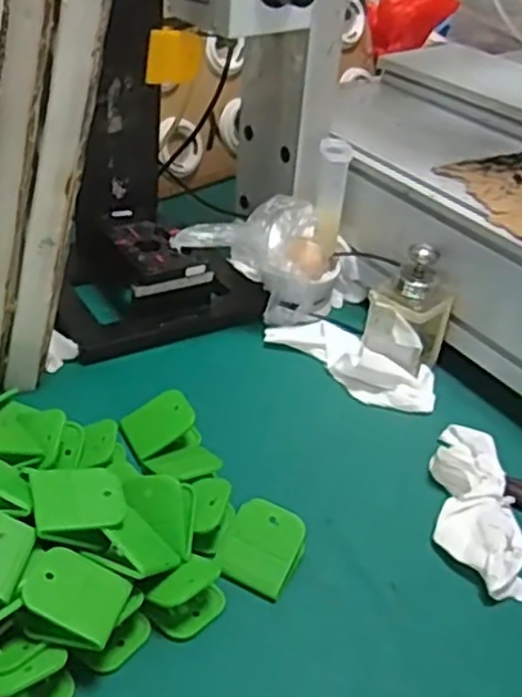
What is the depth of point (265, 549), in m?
0.485
